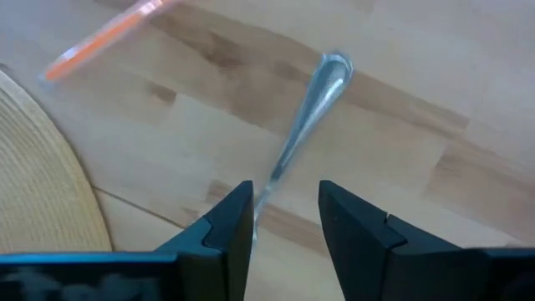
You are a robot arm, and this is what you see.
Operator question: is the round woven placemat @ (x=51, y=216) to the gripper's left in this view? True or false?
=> True
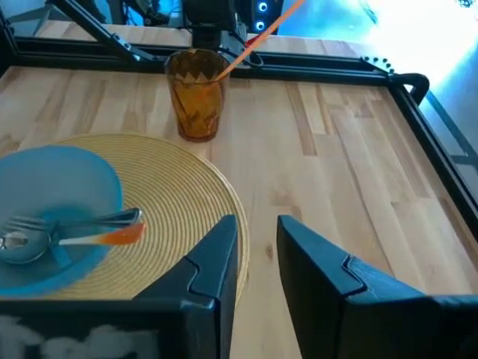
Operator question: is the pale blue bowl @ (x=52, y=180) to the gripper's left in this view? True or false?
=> True
